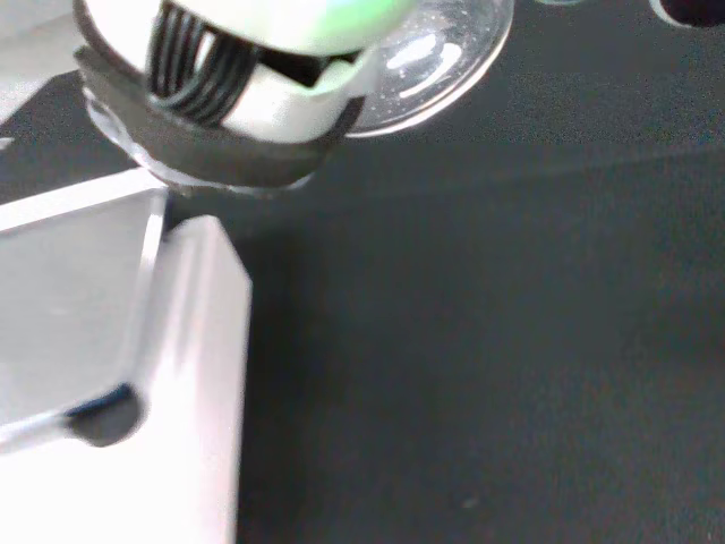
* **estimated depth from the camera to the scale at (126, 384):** 0.247 meters
